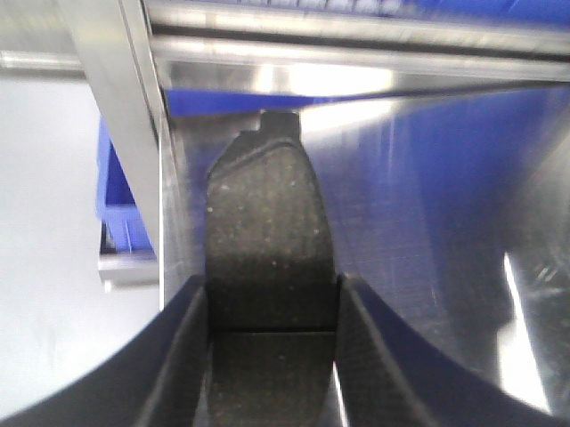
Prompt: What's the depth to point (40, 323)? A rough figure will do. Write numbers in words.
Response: one thousand one hundred fifty-three millimetres

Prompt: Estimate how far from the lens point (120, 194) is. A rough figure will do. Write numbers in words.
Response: eight hundred thirty-four millimetres

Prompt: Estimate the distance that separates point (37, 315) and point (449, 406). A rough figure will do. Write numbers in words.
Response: one thousand three hundred eleven millimetres

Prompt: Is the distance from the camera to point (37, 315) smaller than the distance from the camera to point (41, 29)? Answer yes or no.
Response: no

